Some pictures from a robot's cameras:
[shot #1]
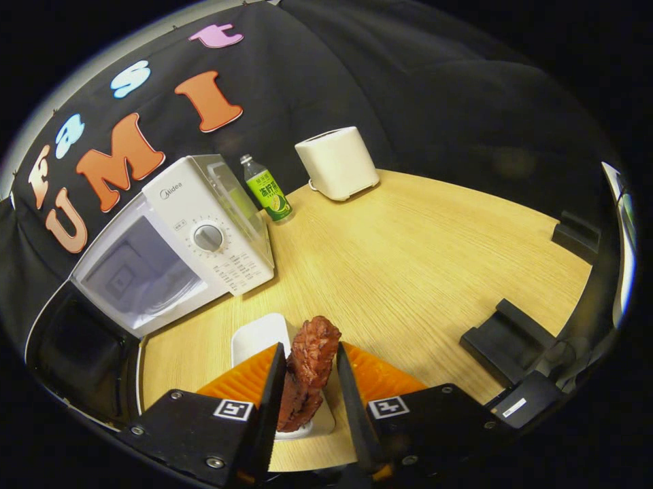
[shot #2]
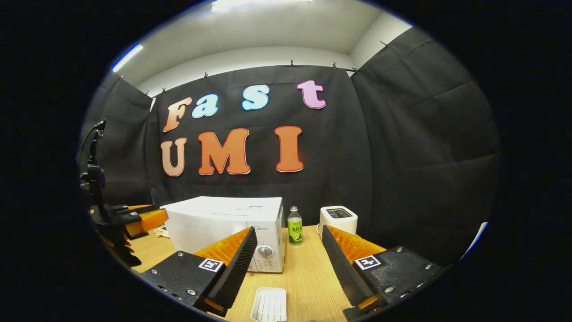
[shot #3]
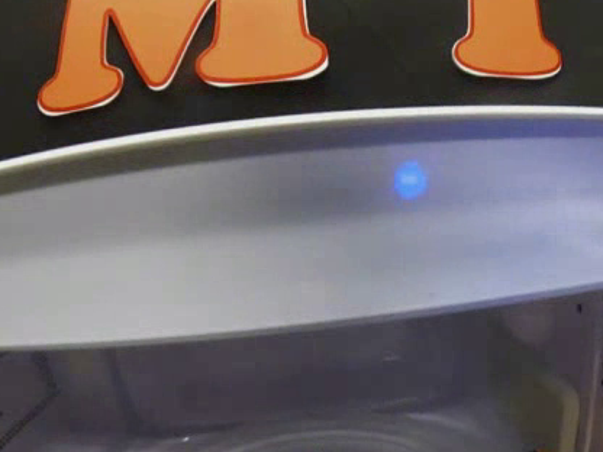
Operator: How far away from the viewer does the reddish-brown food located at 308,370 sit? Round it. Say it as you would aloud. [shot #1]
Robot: Eleven centimetres
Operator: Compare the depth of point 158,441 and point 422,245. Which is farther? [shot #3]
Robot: Point 158,441
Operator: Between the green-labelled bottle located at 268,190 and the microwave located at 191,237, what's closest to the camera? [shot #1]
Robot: The microwave
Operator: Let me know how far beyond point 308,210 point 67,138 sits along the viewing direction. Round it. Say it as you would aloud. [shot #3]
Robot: Forty-one centimetres
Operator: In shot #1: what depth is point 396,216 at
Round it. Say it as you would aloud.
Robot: Thirty-three centimetres
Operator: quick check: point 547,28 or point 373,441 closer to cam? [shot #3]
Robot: Point 373,441
